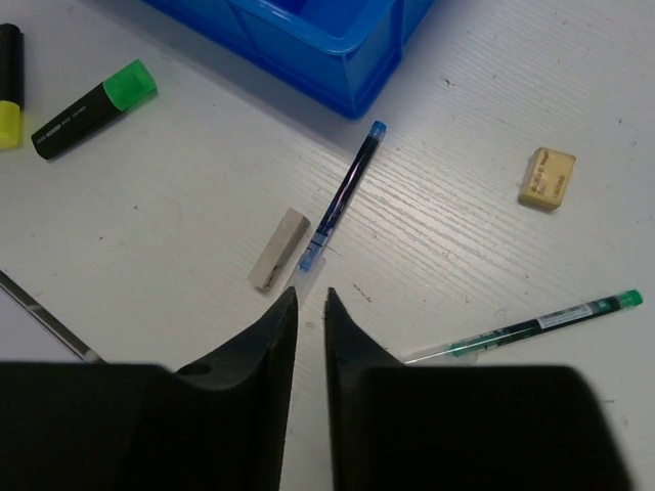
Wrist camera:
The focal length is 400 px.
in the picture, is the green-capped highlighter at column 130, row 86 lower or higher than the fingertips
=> higher
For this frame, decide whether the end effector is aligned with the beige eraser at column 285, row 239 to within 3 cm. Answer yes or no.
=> no
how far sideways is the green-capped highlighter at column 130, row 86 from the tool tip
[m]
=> left by 0.142 m
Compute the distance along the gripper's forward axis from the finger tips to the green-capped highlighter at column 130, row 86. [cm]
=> 19.8 cm
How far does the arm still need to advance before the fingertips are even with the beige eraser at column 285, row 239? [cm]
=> 8.4 cm
